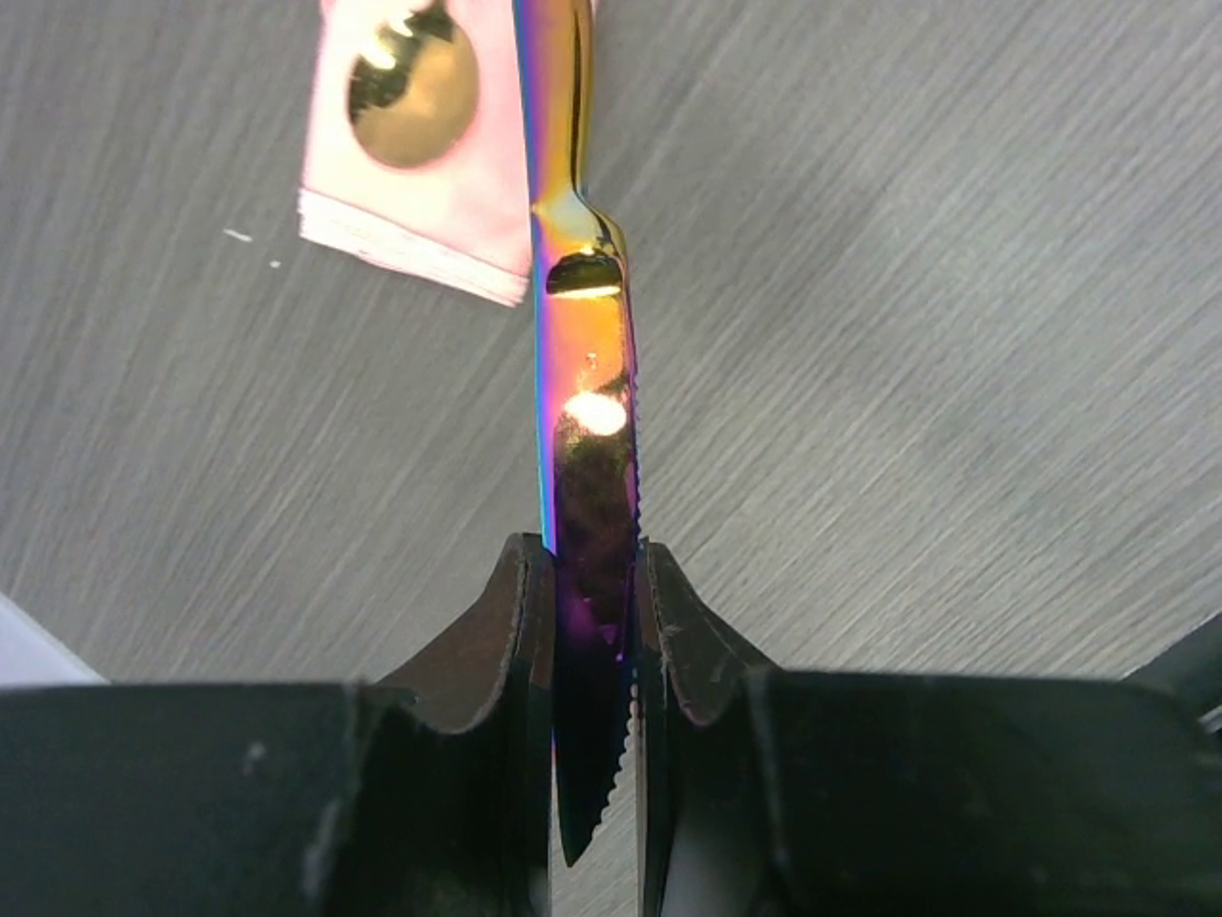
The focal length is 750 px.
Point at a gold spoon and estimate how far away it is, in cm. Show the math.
Location: (413, 85)
Opposite edges: (350, 114), (476, 63)
Size in pixels = √((476 - 350)² + (114 - 63)²) = 136 px
Real size ≈ 4.2 cm
Depth = focal length · real size / size in pixels = 750 · 4.2 / 136 = 23.2 cm
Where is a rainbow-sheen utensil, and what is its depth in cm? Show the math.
Location: (583, 316)
Opposite edges: (539, 431), (635, 426)
Size in pixels = √((635 - 539)² + (431 - 426)²) = 96 px
Real size ≈ 1.7 cm
Depth = focal length · real size / size in pixels = 750 · 1.7 / 96 = 13.3 cm
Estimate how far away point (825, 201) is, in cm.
22.1
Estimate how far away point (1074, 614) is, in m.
0.24
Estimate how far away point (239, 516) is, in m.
0.32
